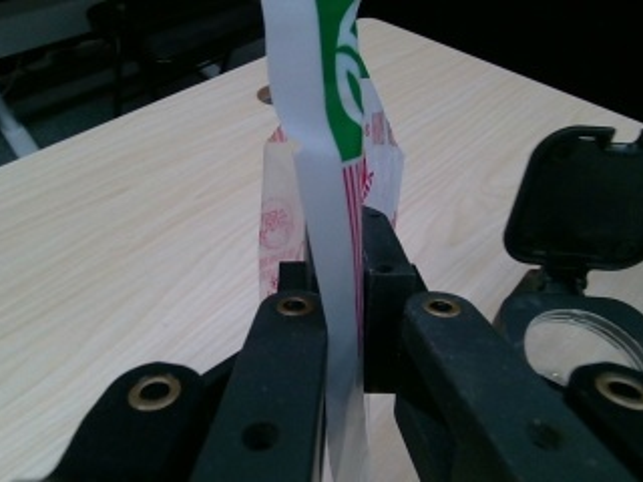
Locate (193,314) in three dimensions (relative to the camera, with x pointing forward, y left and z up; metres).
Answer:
(0.308, 0.091, -0.052)

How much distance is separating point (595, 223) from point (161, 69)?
1103 millimetres

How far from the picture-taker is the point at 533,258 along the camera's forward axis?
0.745 ft

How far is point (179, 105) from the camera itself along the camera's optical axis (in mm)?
488

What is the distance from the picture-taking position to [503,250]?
0.353m

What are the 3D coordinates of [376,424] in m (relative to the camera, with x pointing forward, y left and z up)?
(0.259, -0.033, -0.109)

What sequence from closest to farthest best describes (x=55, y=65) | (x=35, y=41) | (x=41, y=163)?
(x=41, y=163)
(x=35, y=41)
(x=55, y=65)

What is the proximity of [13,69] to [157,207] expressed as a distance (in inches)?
66.80

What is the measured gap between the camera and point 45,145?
1.469 metres

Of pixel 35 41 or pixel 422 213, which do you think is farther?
pixel 35 41

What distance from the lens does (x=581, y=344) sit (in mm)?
223

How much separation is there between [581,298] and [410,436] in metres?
0.187

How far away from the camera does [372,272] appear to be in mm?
84

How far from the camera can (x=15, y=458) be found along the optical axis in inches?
9.55

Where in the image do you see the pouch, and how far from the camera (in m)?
[330, 231], 0.072 m

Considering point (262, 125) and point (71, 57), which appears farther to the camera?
point (71, 57)

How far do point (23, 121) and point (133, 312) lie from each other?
1644mm

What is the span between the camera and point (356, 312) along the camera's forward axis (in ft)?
0.255
